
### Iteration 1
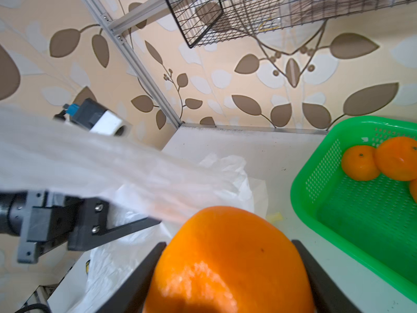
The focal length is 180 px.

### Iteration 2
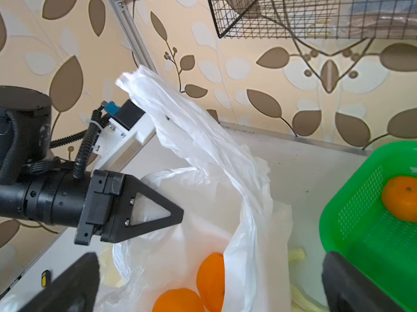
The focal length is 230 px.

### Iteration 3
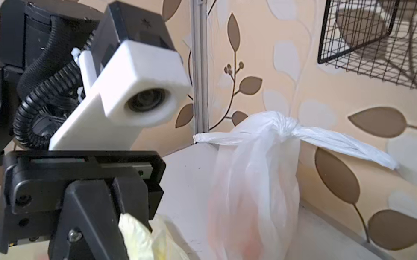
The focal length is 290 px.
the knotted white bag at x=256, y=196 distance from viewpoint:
48.7 cm
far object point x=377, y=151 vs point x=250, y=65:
point x=250, y=65
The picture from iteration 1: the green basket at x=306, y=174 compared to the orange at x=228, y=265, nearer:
the orange
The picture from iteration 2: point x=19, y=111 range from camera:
19.1 cm
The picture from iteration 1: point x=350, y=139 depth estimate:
36.7 cm
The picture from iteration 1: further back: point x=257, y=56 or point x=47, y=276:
point x=47, y=276
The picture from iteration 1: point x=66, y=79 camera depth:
61.0 cm
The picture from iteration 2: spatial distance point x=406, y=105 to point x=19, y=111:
60.5 cm
